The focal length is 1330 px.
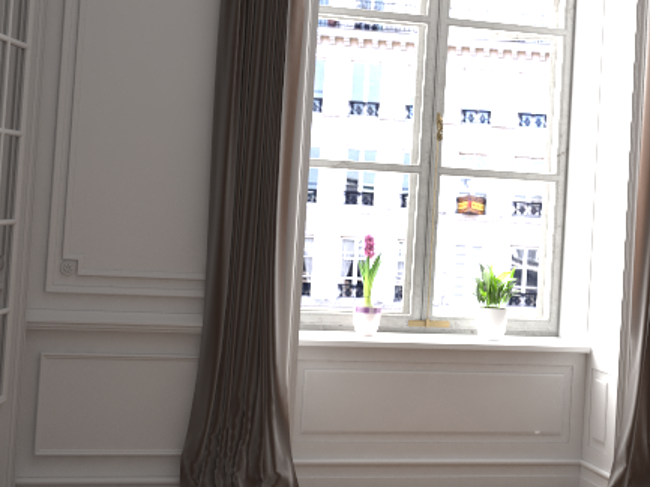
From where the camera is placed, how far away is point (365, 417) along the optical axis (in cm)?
612

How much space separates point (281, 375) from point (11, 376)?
3.50ft

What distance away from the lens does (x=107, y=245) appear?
5.48 meters

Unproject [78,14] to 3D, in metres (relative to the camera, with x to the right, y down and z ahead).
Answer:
(-1.00, -0.93, 5.40)

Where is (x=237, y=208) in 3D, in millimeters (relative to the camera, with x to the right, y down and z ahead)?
(-356, -148, 5495)

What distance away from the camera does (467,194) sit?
9.44 metres

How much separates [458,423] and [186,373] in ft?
4.54

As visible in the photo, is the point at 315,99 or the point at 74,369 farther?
the point at 315,99

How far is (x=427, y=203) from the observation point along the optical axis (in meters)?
6.45

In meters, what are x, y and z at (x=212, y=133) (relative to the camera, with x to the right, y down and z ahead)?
(-0.46, -0.46, 5.50)

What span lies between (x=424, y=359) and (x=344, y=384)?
39cm

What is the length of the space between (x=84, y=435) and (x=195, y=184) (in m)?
1.10

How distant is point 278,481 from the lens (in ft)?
17.9

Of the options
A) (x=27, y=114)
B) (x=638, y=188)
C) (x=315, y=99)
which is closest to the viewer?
(x=27, y=114)

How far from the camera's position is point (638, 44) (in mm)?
5931

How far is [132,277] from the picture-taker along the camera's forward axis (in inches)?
216

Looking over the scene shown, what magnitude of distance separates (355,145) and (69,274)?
13.6ft

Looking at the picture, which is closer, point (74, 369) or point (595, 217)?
point (74, 369)

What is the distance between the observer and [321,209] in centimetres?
931

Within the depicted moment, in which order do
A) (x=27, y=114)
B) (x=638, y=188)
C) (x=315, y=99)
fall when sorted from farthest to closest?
(x=315, y=99)
(x=638, y=188)
(x=27, y=114)

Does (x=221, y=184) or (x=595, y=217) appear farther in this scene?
(x=595, y=217)

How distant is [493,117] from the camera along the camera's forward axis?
942cm

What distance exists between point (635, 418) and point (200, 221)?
2085 millimetres
